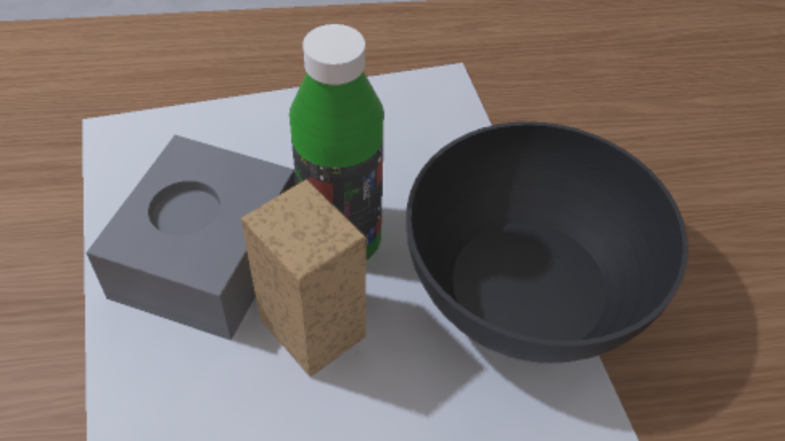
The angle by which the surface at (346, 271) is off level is 90°.
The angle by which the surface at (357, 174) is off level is 90°.
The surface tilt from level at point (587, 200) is 60°.
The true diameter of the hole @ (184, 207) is 0.040 m.
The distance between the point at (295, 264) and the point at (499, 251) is 0.166 m.
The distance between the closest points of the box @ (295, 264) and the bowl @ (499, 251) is 0.027 m.
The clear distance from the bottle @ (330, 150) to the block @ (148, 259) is 0.005 m.
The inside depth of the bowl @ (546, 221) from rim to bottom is 0.061 m.
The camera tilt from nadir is 38°.
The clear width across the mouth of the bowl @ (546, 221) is 0.148 m.
